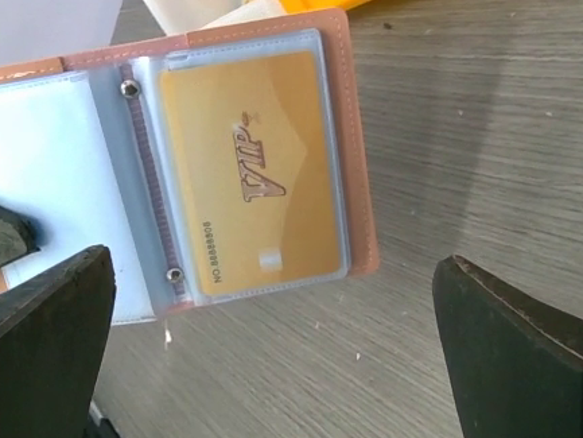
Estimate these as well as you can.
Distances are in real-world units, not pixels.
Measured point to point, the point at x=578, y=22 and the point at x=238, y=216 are 6 in apart.
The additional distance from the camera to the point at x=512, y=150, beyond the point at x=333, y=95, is 2 in.
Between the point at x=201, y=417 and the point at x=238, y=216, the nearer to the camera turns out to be the point at x=238, y=216.
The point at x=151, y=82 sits 8 in from the camera.
